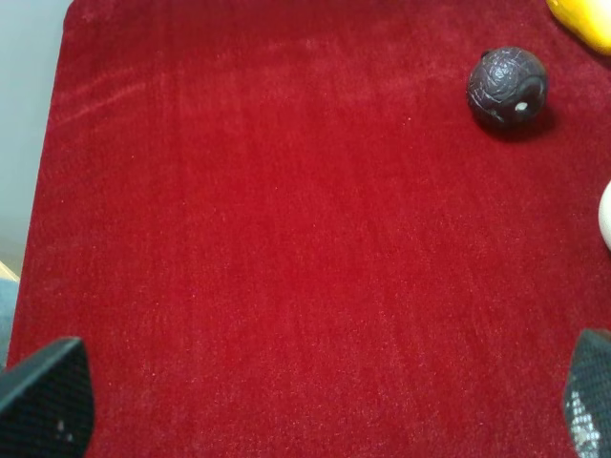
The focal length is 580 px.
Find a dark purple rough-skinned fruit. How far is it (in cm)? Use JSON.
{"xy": [508, 81], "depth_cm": 43.2}
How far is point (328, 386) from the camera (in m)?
0.374
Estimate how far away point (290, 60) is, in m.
0.544
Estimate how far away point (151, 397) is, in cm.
38.0
